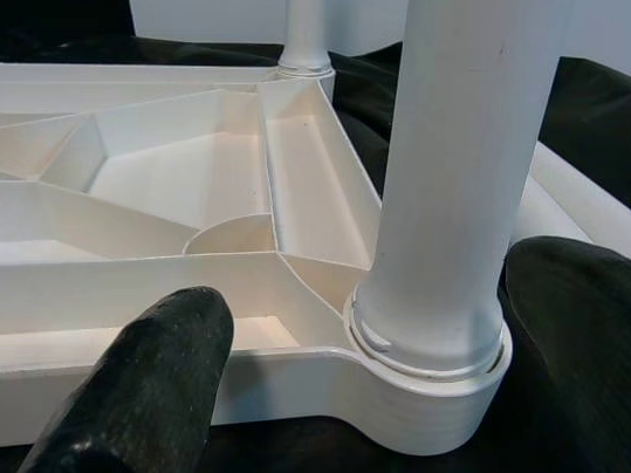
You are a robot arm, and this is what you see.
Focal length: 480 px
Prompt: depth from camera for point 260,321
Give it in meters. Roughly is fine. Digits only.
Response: 0.17

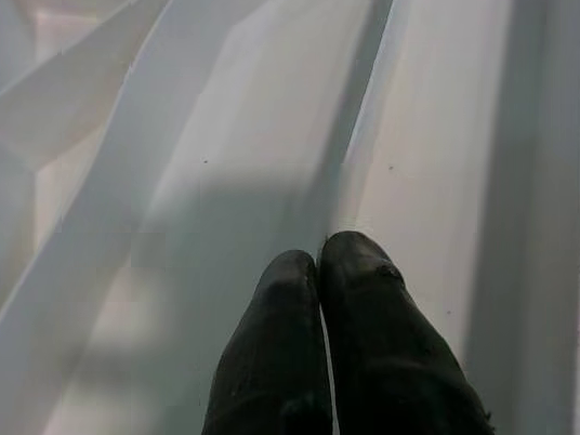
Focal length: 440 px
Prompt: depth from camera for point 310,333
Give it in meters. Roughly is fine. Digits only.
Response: 0.07

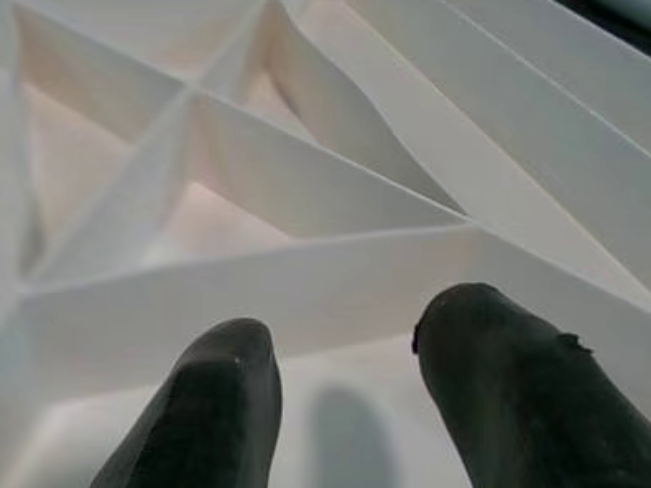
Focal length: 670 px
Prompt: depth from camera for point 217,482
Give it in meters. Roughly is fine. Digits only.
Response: 0.06

